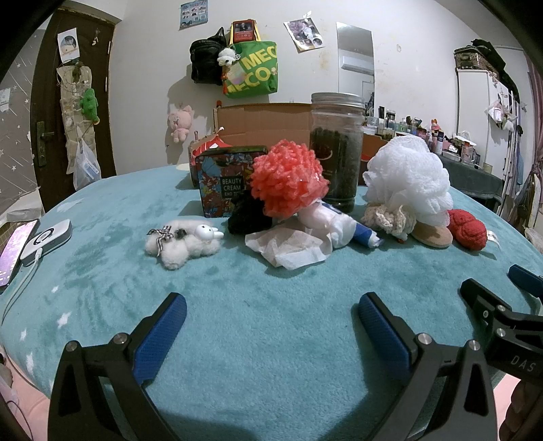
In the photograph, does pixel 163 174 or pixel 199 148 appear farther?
pixel 163 174

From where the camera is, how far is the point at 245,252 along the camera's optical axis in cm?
15.5

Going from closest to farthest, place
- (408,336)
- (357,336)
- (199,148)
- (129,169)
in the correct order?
(408,336), (357,336), (199,148), (129,169)

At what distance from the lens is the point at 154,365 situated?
0.066m

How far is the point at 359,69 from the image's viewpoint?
1031mm

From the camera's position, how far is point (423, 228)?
0.537 ft

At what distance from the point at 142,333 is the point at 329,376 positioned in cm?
8.2

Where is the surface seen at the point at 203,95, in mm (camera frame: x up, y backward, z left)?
(934, -1105, 456)

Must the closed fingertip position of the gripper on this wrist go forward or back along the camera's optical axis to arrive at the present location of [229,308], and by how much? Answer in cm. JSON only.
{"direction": "back", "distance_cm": 2.2}

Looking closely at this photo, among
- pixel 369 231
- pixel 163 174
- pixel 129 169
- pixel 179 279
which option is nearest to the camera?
pixel 179 279

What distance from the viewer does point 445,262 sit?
0.440 feet

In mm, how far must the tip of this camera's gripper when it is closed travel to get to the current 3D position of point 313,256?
35

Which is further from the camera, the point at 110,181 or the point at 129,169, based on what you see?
the point at 129,169

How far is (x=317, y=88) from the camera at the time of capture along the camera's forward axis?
1123mm

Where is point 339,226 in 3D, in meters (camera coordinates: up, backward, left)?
(0.006, -0.144, -0.048)

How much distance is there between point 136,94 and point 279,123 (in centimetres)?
137.1

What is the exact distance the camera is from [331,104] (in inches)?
6.24

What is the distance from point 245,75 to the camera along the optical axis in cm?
91.7

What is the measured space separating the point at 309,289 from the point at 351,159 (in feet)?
0.447

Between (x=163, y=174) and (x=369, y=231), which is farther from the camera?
(x=163, y=174)

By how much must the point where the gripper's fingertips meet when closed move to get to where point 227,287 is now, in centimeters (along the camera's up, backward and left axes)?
(0.3, 0.8, 2.7)

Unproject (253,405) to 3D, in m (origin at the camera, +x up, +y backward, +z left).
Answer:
(-0.068, -0.062, 0.007)

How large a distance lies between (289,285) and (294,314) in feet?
0.074

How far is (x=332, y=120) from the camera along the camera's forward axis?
16.7 cm

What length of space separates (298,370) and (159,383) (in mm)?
63

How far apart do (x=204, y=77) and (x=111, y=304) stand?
134.4 cm

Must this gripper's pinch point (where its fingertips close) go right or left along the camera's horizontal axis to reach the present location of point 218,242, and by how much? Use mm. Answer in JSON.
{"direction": "left", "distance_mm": 41}
